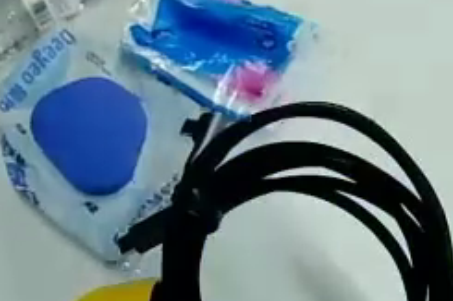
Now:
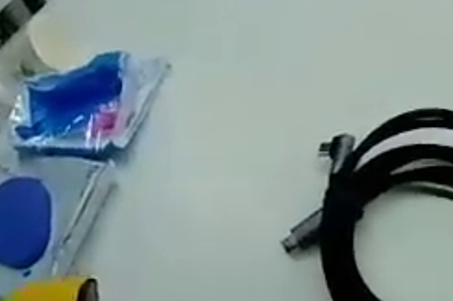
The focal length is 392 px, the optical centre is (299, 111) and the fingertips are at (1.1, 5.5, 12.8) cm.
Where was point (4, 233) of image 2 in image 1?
[76, 141]
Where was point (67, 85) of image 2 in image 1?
[216, 15]
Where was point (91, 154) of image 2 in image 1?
[218, 110]
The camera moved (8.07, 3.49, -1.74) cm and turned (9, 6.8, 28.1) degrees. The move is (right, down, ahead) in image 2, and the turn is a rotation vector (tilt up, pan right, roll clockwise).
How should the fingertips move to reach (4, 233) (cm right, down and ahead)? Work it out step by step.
Match in image 1: (76, 141)
Lens distortion: too large to triangulate
Depth ~ 21.8 cm
Right of the camera ~ -21.8 cm
Down from the camera ~ 9.1 cm
From the fingertips = (right, down, depth) - fingertips = (-21.8, 9.1, 21.8) - (1.1, 5.5, 12.8) = (-22.9, 3.6, 9.0) cm
Between the fingers? no
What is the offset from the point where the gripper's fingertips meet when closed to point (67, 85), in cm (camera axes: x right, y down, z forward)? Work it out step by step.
Match in image 1: (216, 15)
Lens distortion: too large to triangulate
Depth ~ 26.8 cm
Right of the camera ~ -18.2 cm
Down from the camera ~ -2.0 cm
From the fingertips = (right, down, depth) - fingertips = (-18.2, -2.0, 26.8) - (1.1, 5.5, 12.8) = (-19.3, -7.5, 14.0) cm
Between the fingers? no
